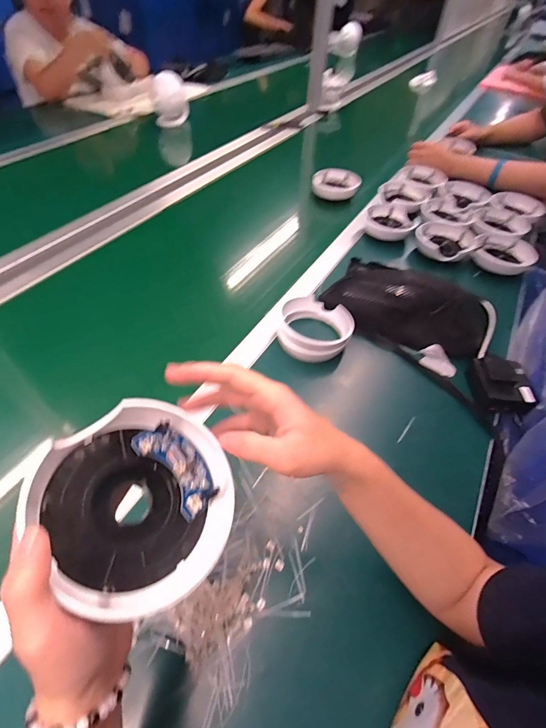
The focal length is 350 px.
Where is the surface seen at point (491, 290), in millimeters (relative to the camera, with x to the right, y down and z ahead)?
(436, -145, 706)

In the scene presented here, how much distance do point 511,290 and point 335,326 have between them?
394 mm

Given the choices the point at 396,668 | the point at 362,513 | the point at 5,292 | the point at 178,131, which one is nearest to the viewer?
the point at 362,513

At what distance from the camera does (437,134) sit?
1579 mm

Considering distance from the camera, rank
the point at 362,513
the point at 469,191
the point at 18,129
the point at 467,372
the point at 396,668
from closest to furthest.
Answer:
the point at 362,513, the point at 396,668, the point at 467,372, the point at 469,191, the point at 18,129

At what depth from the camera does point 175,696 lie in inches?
12.06

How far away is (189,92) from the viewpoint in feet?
5.207

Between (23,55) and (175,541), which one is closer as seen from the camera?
(175,541)

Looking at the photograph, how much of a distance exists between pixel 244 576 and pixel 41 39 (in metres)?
1.945

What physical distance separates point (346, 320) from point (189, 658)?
1.551 ft

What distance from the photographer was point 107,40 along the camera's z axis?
1.447 meters

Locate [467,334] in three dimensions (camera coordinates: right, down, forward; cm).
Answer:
(30.3, -4.4, 54.9)

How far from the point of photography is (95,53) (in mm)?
1423

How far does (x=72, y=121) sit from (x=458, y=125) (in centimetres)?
140.3

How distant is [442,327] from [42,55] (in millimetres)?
1807

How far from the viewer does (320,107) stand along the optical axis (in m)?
1.449

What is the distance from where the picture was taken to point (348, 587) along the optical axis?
1.248 feet

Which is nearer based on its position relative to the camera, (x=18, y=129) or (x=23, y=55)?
(x=23, y=55)

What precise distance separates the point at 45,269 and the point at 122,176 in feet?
4.296

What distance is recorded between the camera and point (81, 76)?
4.596 feet

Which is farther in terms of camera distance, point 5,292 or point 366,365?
point 5,292

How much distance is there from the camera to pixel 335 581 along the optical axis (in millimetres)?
384

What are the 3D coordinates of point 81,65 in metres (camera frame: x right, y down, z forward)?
(-0.748, -1.163, 1.384)
